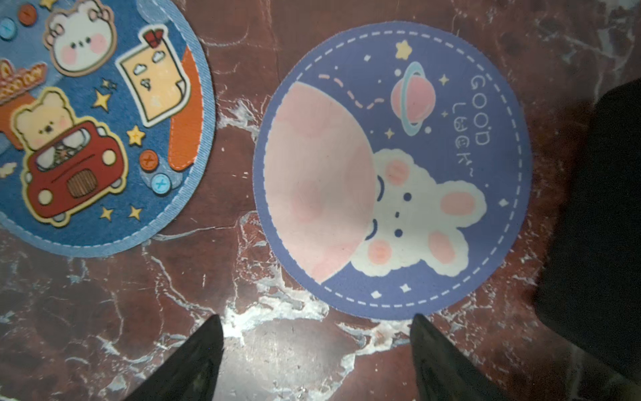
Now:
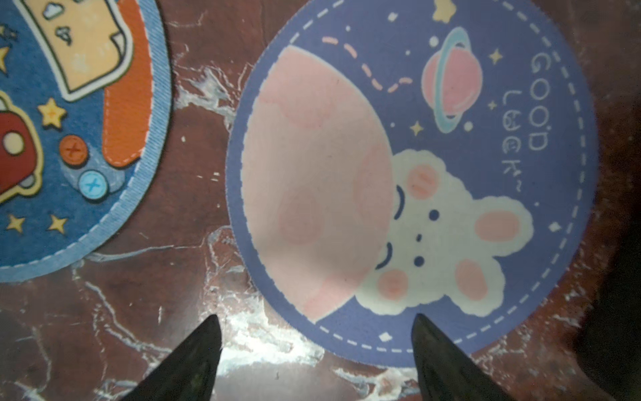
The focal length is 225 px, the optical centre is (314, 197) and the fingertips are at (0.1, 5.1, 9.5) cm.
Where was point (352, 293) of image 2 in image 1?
[348, 259]
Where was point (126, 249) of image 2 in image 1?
[181, 230]
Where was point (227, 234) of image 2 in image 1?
[254, 217]
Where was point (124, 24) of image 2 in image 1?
[185, 74]
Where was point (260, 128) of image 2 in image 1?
[277, 139]
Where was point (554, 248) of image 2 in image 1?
[505, 220]
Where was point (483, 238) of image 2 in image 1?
[447, 213]
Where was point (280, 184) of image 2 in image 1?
[292, 178]
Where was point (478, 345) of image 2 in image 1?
[452, 300]
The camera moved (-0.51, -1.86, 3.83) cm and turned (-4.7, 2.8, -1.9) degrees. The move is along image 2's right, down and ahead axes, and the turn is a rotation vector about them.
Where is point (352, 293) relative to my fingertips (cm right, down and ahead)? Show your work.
Same point in image 1: (348, 259)
Lens distortion: small
Without the rotation = (348, 259) rotated by (4.7, -2.8, 1.9) degrees = (335, 240)
Shift in y = 240 - 293 = -53 px
Pixels from centre = 240 - 197 = 43 px
Depth = (focal length · move down - pixels from centre · move ahead) / shift = (225 · (-1.86) - 43 · 3.83) / (-53) = (-418.5 - 164.69) / (-53) = -583.19 / (-53) = 11.0 cm
Right of the camera ≈ 1.8 cm
Down from the camera ≈ 4.4 cm
Offset = (right, down, depth) - fingertips = (1.8, 4.4, 11.0) - (0.1, 5.1, 9.5) = (1.7, -0.7, 1.5) cm
Between the fingers? no
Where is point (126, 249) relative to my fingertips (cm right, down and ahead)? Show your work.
Same point in image 1: (181, 230)
Lens distortion: small
Without the rotation = (181, 230) rotated by (4.7, -2.8, 1.9) degrees = (166, 207)
Shift in y = 207 - 249 = -42 px
Pixels from centre = 207 - 197 = 10 px
Depth = (focal length · move down - pixels from centre · move ahead) / shift = (225 · (-1.86) - 10 · 3.83) / (-42) = (-418.5 - 38.3) / (-42) = -456.8 / (-42) = 10.9 cm
Right of the camera = (x - centre x) · depth / focal length = (126 - 314) · 10.9 / 225 = -9.1 cm
Down from the camera = (y - centre y) · depth / focal length = (249 - 197) · 10.9 / 225 = 2.5 cm
Offset = (right, down, depth) - fingertips = (-9.1, 2.5, 10.9) - (0.1, 5.1, 9.5) = (-9.2, -2.6, 1.4) cm
Between the fingers? no
